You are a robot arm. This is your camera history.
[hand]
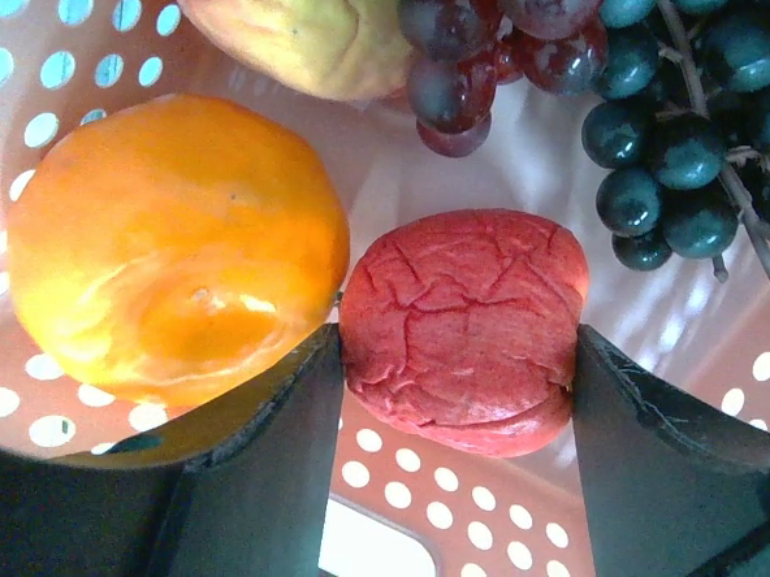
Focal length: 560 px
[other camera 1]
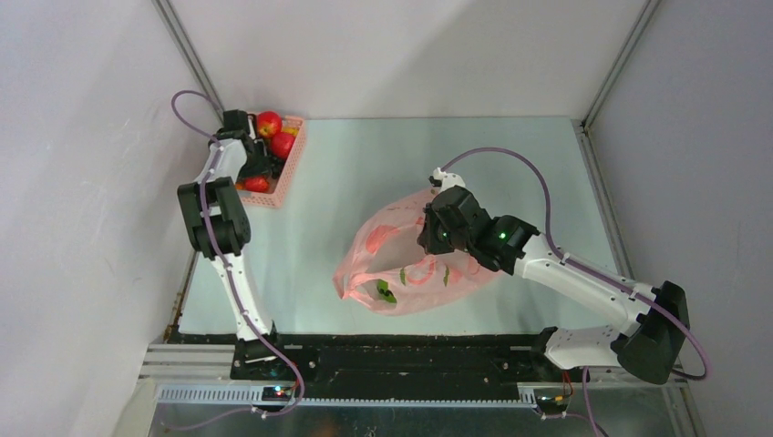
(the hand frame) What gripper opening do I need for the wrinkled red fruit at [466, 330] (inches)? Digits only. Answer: 2.2
